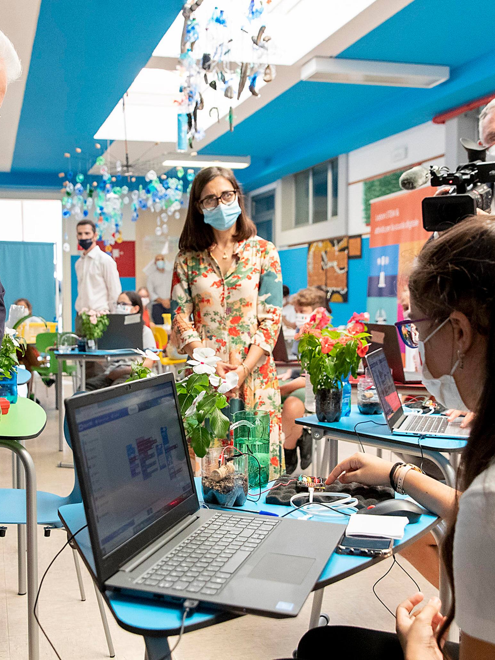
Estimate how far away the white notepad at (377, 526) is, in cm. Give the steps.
Endpoints: (347, 524), (404, 528)
Physical size: about 10.8 cm
Size in the image = sqrt((404 - 347)^2 + (528 - 524)^2) = 57 px
Focal length: about 670 px
Distance = focal length * physical size / size in the image = 670 * 10.8 / 57 = 126.9 cm
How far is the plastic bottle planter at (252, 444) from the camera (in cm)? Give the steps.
Endpoints: (250, 410), (250, 488)
Physical size: about 18.9 cm
Size in the image = 488 - 410 = 78 px
Distance = focal length * physical size / size in the image = 670 * 18.9 / 78 = 162.3 cm
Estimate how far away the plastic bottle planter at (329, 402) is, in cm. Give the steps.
Endpoints: (328, 388), (328, 422)
Physical size: about 13.1 cm
Size in the image = 422 - 388 = 34 px
Distance = focal length * physical size / size in the image = 670 * 13.1 / 34 = 258.1 cm
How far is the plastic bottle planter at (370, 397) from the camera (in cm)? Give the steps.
Endpoints: (362, 376), (371, 414)
Physical size: about 16.2 cm
Size in the image = sqrt((371 - 362)^2 + (414 - 376)^2) = 39 px
Distance = focal length * physical size / size in the image = 670 * 16.2 / 39 = 278.3 cm
